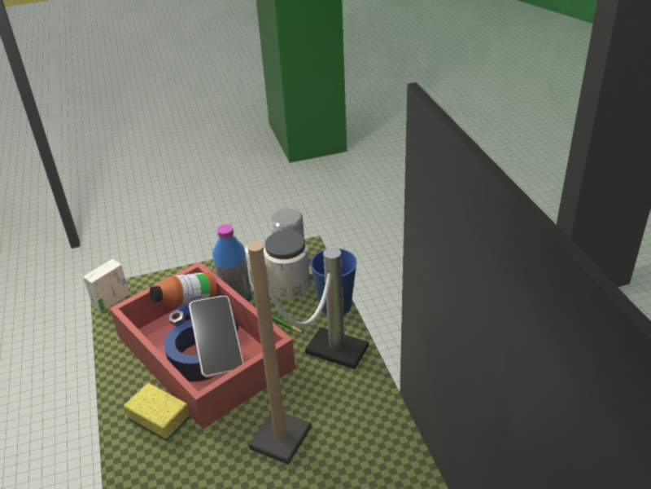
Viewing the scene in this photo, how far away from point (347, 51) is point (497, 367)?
3.170 metres

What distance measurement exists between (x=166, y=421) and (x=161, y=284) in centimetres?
27.8

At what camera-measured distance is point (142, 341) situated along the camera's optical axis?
1.264m

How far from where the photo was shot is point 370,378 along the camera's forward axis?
4.163ft

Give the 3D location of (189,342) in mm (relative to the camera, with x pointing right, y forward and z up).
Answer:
(-256, 1341, -184)

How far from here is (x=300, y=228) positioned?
1.464 meters

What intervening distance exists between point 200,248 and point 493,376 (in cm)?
161.4

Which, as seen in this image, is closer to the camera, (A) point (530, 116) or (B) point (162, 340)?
(B) point (162, 340)

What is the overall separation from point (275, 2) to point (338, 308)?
6.122 ft

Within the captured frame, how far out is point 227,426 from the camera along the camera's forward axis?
119.9cm

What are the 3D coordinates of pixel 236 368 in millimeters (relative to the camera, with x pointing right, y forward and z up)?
(-150, 1201, -209)

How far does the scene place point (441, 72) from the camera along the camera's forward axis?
153.79 inches

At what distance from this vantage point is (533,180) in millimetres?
3008

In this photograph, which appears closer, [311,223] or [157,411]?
[157,411]

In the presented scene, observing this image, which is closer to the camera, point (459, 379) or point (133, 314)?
point (133, 314)

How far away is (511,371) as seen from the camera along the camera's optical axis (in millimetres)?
1278

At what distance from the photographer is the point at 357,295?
2.484 m
